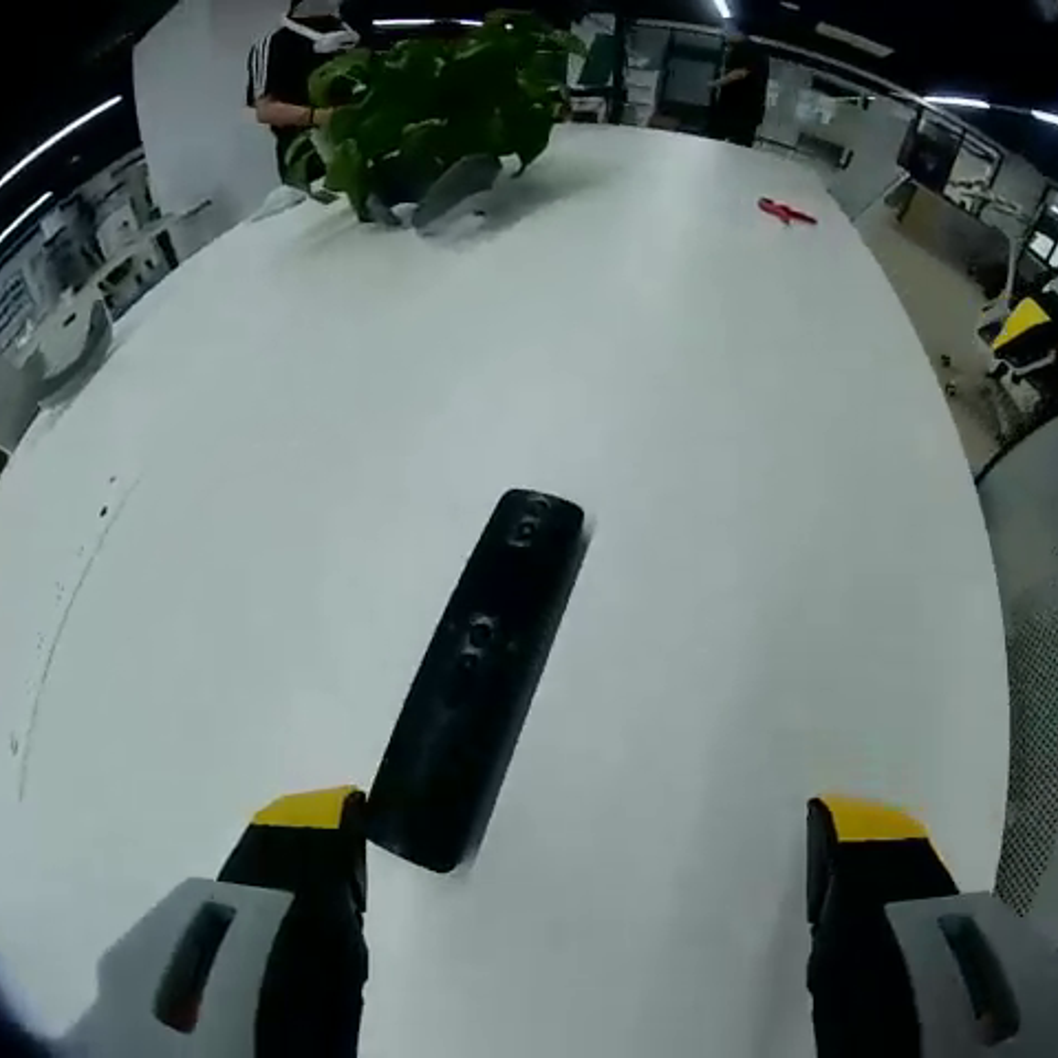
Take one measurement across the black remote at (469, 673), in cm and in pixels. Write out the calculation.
Real span ≈ 4.0 cm
Endpoints: (426, 657), (529, 697)
Apparent span = sqrt((529 - 426)^2 + (697 - 657)^2) = 110 px
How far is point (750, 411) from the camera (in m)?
0.248
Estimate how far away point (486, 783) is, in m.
0.145
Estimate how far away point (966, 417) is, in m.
1.589
